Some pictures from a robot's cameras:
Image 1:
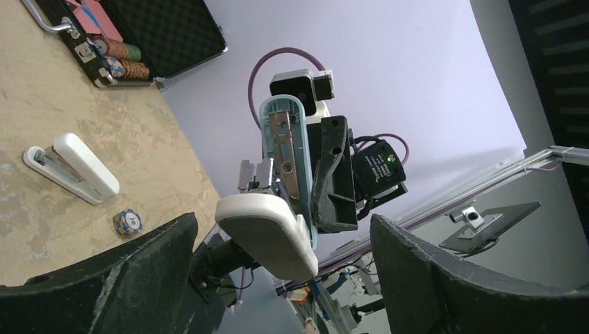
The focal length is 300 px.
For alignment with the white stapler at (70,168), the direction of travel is left.
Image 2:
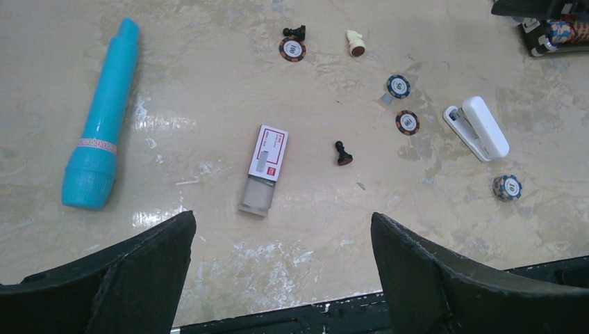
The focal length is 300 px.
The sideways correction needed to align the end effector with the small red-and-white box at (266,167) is 0.032 meters to the left.
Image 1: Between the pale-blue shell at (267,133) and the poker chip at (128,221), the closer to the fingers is the pale-blue shell.
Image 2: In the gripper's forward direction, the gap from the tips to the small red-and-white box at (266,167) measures 0.169 meters.
